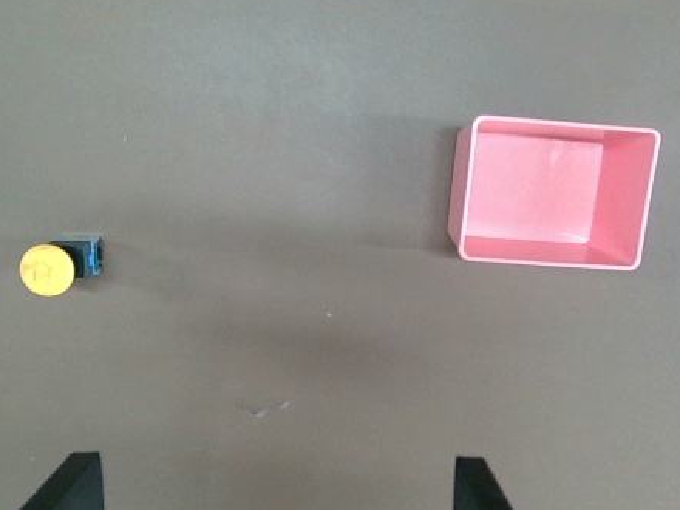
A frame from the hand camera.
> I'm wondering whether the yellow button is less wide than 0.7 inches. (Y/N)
N
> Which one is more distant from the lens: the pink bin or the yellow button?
The pink bin
